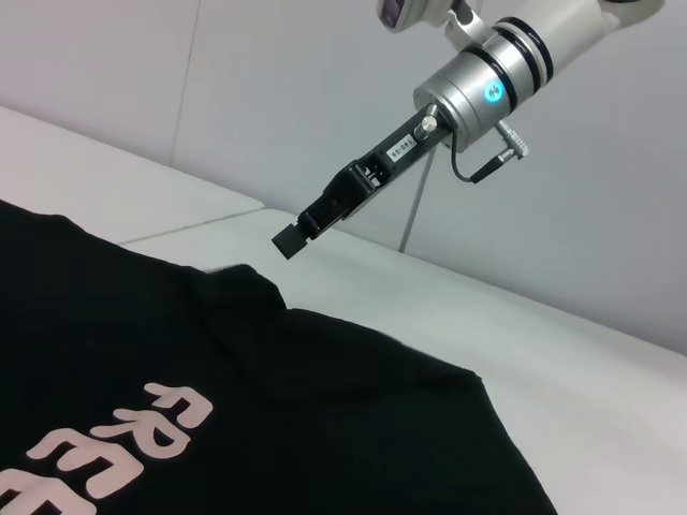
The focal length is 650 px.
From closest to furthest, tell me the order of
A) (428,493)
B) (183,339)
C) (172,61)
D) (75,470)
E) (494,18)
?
1. (75,470)
2. (428,493)
3. (183,339)
4. (494,18)
5. (172,61)

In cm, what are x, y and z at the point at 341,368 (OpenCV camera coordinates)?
(0.4, 7.8, 47.7)

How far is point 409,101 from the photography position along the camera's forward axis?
790 mm

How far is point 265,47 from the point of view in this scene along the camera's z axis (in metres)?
0.838

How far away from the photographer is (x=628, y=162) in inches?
28.57

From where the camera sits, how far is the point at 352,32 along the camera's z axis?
79.6 cm

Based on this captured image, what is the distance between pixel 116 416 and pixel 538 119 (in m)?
0.577

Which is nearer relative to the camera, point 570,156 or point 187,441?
point 187,441

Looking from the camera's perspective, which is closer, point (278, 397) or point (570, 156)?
point (278, 397)

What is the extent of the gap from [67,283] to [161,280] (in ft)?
0.244

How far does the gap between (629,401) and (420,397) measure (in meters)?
0.229

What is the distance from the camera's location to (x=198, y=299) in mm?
519

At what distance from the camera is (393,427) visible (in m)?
0.421

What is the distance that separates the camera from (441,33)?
760mm

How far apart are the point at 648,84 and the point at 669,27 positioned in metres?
0.059

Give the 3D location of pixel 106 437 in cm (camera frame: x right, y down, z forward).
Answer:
(-11.8, 9.1, 34.0)

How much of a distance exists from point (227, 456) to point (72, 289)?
0.209 meters

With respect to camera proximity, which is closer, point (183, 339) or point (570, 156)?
point (183, 339)

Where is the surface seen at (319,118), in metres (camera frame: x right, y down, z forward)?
(-0.021, -0.183, 0.835)

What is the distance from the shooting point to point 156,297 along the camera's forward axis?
50.8 cm

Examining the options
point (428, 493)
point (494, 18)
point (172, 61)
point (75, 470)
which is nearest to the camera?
point (75, 470)

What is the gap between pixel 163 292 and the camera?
519 mm

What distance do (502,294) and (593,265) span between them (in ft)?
0.349
